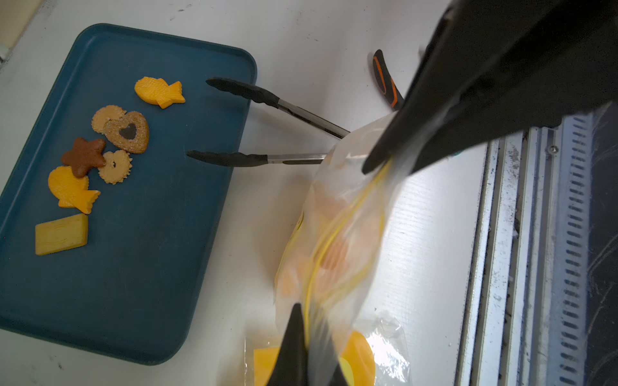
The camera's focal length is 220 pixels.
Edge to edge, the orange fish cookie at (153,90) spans 4 cm.
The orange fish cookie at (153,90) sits 28 cm from the camera.
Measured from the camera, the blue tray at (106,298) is 25 cm away.
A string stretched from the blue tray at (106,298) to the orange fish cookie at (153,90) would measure 24 cm.
